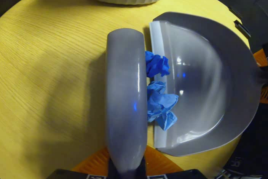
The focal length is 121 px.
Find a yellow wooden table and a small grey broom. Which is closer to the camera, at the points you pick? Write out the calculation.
Yellow wooden table: pixel (36, 79), depth ~ 14.0 cm
Small grey broom: pixel (126, 94), depth ~ 10.5 cm
Depths: 10.5 < 14.0
Closer to the camera: small grey broom
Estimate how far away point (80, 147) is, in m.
0.14
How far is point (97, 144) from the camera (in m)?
0.14
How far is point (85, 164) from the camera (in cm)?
8.8
